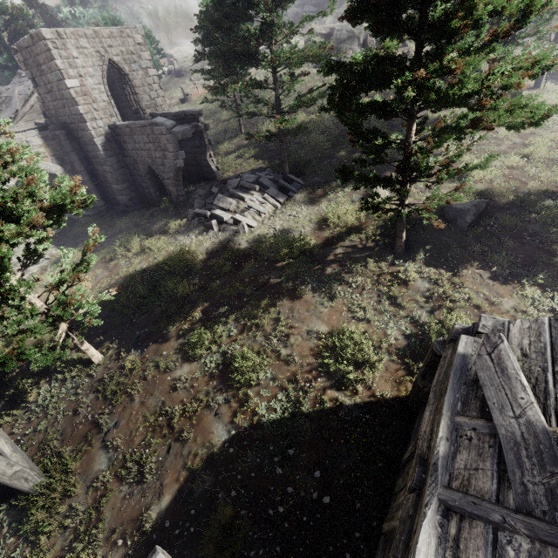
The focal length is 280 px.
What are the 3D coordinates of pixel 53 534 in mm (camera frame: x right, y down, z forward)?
(-5573, 6327, 6898)

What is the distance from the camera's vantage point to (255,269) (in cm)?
1187

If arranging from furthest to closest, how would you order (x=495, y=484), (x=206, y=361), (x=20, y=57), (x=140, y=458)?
(x=20, y=57)
(x=206, y=361)
(x=140, y=458)
(x=495, y=484)

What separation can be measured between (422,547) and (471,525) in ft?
1.66

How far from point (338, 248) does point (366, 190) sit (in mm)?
4681

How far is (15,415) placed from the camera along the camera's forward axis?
1010 centimetres

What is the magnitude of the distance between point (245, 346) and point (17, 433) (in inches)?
332

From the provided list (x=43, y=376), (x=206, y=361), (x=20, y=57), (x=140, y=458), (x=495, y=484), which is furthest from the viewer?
(x=20, y=57)

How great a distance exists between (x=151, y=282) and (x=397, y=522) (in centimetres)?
1259

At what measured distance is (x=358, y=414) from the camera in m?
7.13

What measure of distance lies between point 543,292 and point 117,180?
893 inches

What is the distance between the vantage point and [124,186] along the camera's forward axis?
19.0 metres

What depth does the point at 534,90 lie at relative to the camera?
66.1 ft

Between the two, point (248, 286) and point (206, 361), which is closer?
point (206, 361)

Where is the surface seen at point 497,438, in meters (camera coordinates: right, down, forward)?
(2.41, 1.75, 3.07)

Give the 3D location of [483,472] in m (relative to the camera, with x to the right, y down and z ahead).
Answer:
(2.12, 2.00, 2.90)

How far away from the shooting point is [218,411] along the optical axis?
7.87m

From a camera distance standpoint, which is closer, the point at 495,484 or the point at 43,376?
the point at 495,484

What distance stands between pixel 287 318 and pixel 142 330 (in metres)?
6.04

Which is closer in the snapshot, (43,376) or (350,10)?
(350,10)

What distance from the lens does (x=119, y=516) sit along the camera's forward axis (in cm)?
681

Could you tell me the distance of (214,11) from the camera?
1245 centimetres

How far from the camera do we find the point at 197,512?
20.7 feet
